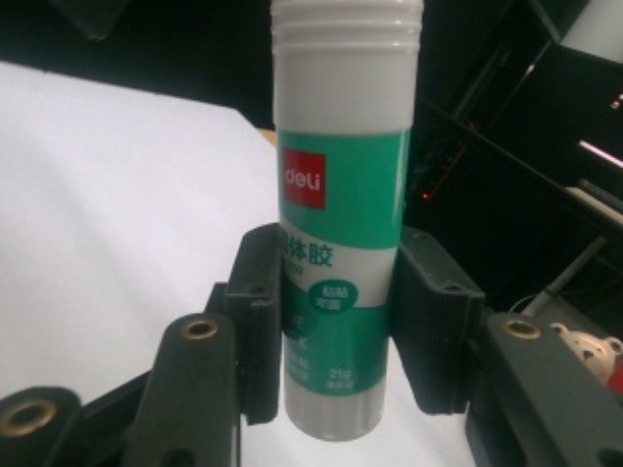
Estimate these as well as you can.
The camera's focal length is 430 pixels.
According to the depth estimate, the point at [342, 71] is 71 mm from the camera.
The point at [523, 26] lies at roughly 1704 mm from the camera.
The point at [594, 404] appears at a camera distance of 54 mm.
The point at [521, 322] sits 71 mm from the camera.
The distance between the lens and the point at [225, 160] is 450 mm.
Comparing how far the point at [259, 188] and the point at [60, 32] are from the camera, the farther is the point at [60, 32].
